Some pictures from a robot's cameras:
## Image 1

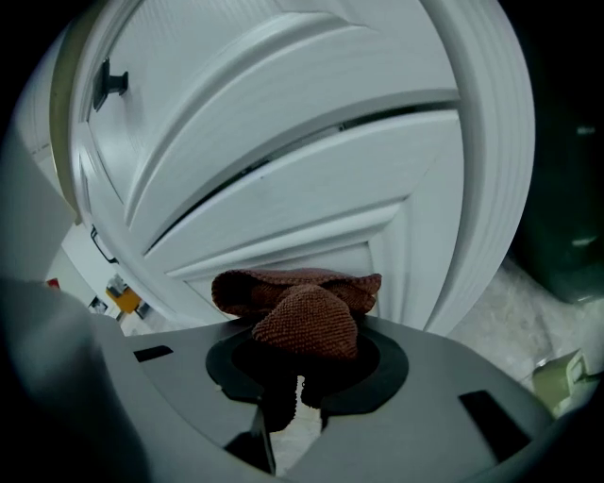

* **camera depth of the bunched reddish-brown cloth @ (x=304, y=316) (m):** 0.06
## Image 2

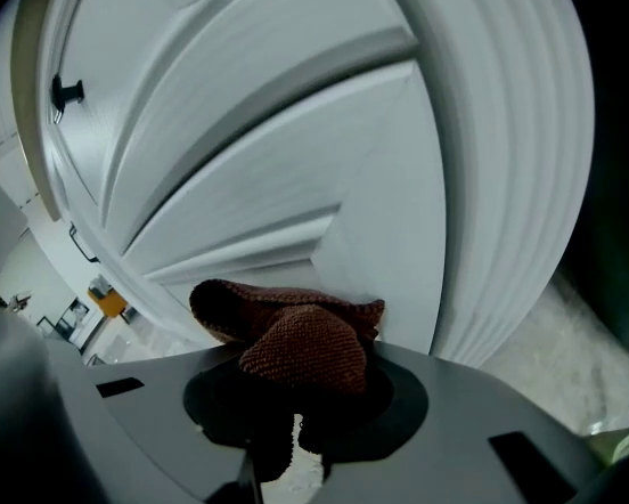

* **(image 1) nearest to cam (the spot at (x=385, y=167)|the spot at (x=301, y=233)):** spot at (x=385, y=167)
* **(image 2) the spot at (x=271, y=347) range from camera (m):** 0.06
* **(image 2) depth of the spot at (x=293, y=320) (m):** 0.07
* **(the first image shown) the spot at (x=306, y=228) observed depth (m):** 0.06
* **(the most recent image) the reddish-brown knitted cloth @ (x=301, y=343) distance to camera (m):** 0.06
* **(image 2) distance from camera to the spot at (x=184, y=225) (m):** 0.07
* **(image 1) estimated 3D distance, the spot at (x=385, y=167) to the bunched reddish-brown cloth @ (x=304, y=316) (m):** 0.07
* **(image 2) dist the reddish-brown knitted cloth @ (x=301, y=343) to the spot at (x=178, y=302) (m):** 0.17
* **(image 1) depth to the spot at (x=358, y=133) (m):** 0.04
